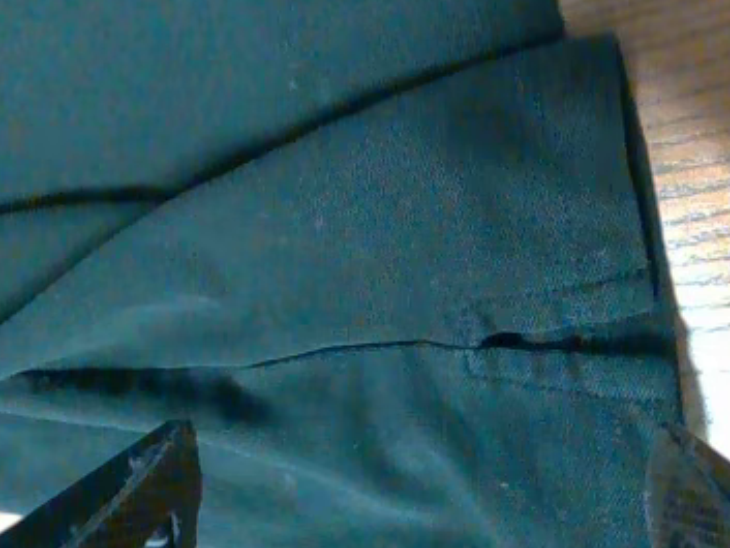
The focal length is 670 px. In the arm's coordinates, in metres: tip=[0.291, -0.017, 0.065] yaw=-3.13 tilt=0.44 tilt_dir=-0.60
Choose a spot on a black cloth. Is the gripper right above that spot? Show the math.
Black cloth: at (203, 178)
Spot straight below the gripper: (540, 319)
Offset right in the picture ≈ -0.103 m
Offset up in the picture ≈ 0.030 m
Picture right, in the arm's axes = (cos(yaw), sin(yaw)) = (cos(-3.13), sin(-3.13)) = (-1.000, -0.012)
Picture up, in the arm's axes = (-sin(yaw), cos(yaw)) = (0.012, -1.000)
Move = offset right × picture right + offset up × picture up = -0.103 × (-1.000, -0.012) + 0.030 × (0.012, -1.000) = (0.103, -0.029) m
New position = tip + move = (0.291, -0.017) + (0.103, -0.029) = (0.394, -0.046) m
Length of the move = √(0.103² + (-0.029)²) = 0.107 m
Lined up (within 0.02 m)? 0.107 ≥ 0.02, so no
